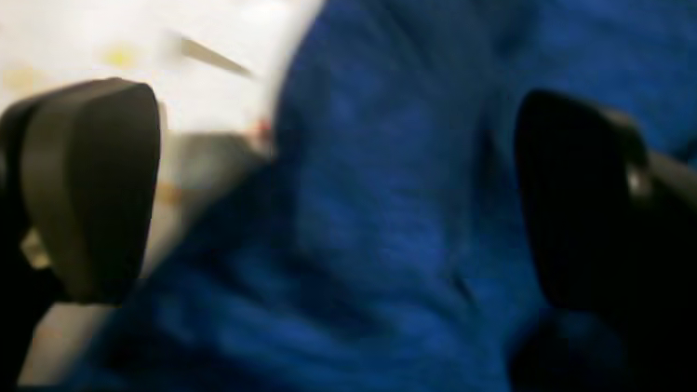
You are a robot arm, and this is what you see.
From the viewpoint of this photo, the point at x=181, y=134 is 132 mm away.
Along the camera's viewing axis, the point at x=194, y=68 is 128 mm out.
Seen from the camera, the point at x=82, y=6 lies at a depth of 124 mm.
